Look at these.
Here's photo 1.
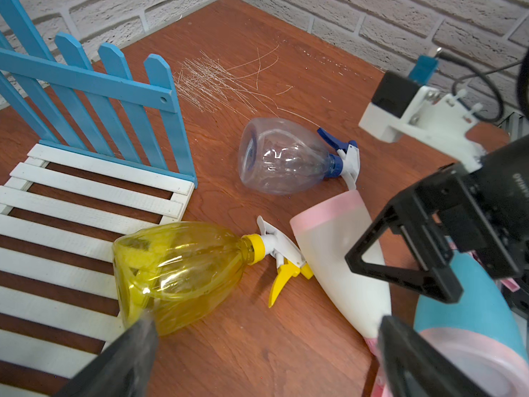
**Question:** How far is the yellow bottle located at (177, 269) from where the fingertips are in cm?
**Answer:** about 12.8 centimeters

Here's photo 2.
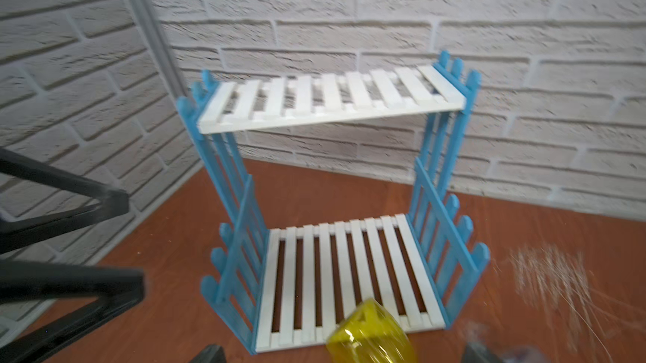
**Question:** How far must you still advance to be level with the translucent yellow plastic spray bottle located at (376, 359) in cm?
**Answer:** about 12.3 centimeters

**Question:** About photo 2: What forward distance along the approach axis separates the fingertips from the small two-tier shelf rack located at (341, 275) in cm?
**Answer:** about 29.0 centimeters

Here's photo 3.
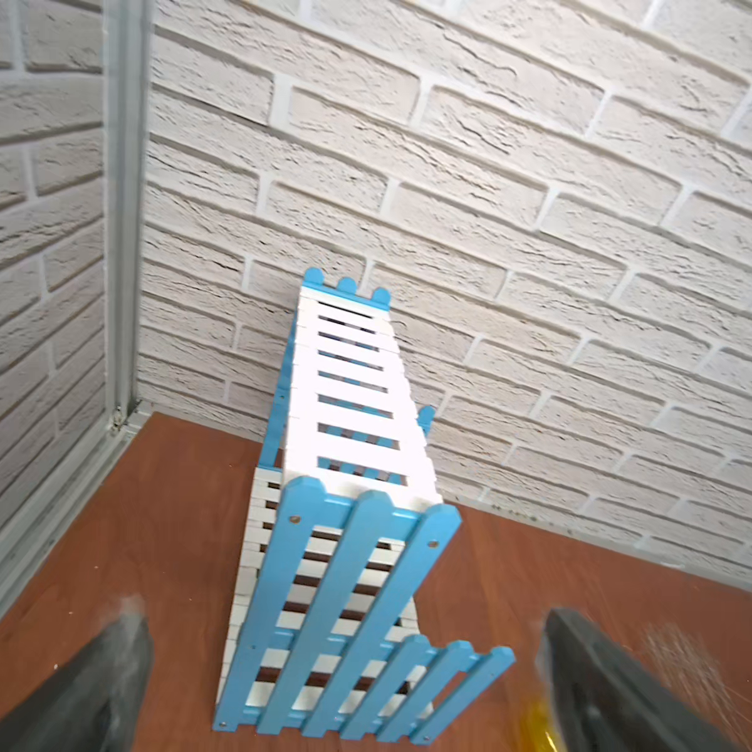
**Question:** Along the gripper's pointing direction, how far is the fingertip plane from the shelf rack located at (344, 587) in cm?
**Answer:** about 12.5 centimeters

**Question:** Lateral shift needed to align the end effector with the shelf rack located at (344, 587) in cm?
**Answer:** left 0.3 centimeters

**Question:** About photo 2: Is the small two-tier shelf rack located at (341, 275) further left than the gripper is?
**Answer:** yes

